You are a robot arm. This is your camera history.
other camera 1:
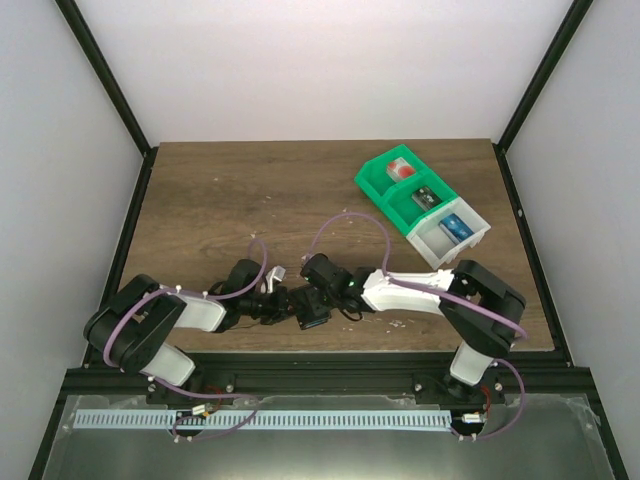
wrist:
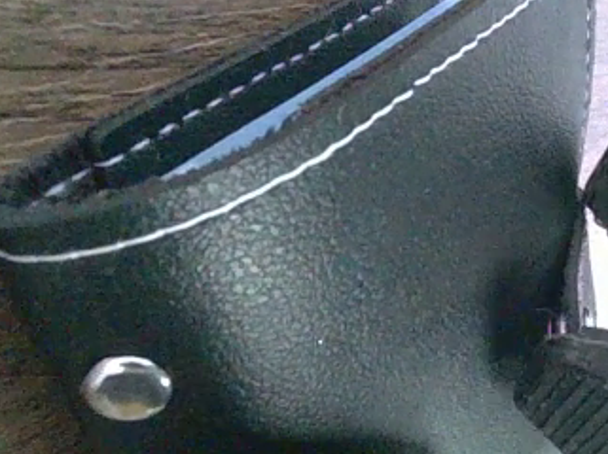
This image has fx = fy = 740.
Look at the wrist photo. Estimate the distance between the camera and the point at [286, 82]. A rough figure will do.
3 inches
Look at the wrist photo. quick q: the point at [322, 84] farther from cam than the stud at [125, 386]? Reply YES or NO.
YES
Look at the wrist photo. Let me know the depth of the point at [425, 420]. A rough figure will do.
4 inches
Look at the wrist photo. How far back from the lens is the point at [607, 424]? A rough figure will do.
3 inches
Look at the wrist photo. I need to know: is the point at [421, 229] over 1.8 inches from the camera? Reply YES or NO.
YES
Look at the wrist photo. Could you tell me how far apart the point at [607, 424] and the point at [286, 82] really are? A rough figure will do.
2 inches
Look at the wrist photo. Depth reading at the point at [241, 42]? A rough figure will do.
3 inches
